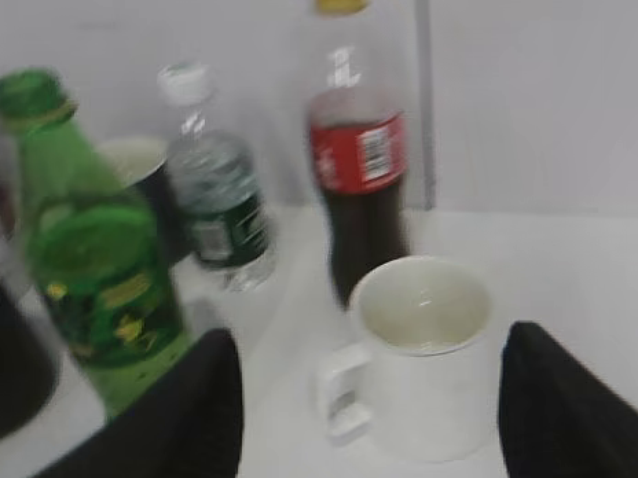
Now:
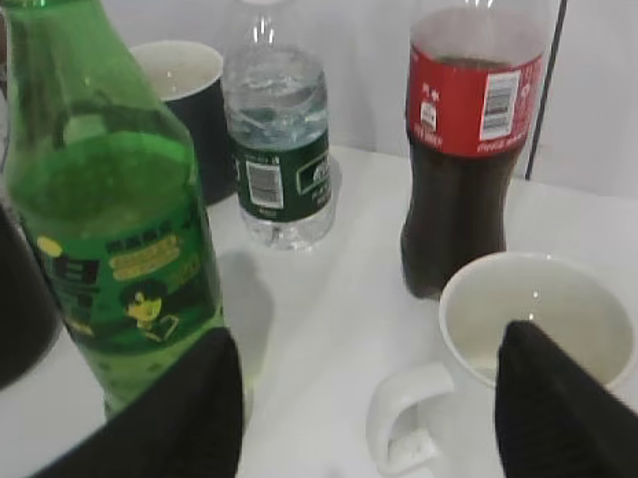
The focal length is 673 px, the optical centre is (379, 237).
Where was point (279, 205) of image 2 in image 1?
[227, 253]
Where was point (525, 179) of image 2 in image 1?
[426, 208]
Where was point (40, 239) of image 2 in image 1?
[49, 287]
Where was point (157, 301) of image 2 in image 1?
[138, 322]
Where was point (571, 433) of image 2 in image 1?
on the gripper
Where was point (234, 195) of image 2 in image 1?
[191, 254]
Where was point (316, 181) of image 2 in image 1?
[255, 231]
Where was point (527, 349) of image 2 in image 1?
on the gripper
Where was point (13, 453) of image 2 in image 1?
[36, 477]
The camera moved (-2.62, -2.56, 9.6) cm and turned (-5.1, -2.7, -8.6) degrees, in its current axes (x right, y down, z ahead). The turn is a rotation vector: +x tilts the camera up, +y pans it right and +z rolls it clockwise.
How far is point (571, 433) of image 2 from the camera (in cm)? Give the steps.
In image 1: it moves with the camera, so can't triangulate
Depth by eye: about 8.4 cm
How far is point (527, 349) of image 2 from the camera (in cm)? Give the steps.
In image 1: it moves with the camera, so can't triangulate
Depth by eye: about 10.6 cm
